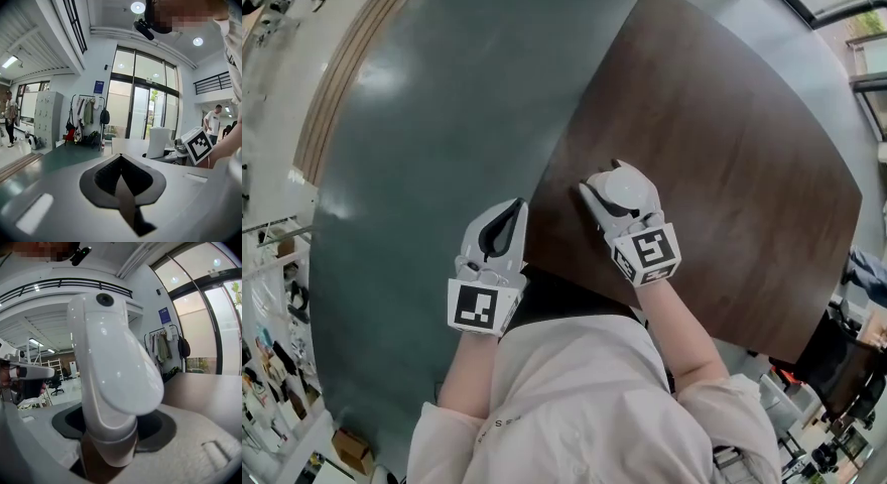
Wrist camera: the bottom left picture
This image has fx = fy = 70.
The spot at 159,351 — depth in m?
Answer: It's 1.6m away.
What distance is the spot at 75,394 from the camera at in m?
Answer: Approximately 2.3m.
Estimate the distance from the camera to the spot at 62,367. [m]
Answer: Somewhere near 4.6m.
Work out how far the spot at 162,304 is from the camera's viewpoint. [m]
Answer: About 1.6m from the camera.
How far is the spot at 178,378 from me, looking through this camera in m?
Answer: Roughly 0.4m.
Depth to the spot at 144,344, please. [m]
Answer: Around 2.5m.
